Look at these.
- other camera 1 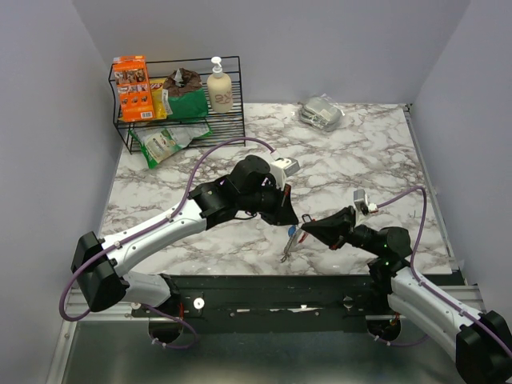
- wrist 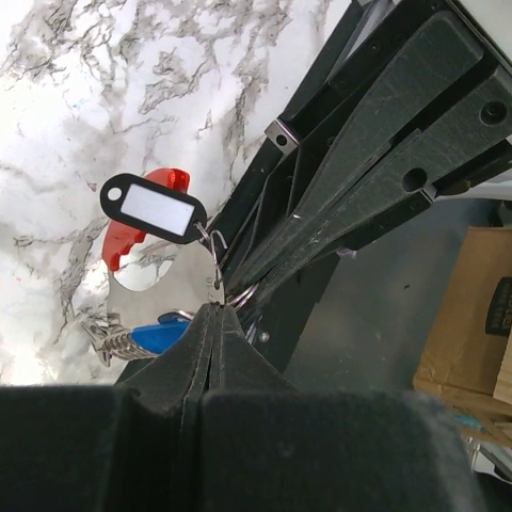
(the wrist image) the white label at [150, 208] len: 3.1 centimetres
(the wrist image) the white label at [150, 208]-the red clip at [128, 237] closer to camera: The white label
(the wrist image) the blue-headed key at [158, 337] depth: 18.6 centimetres
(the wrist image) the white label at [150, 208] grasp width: 1.4 centimetres
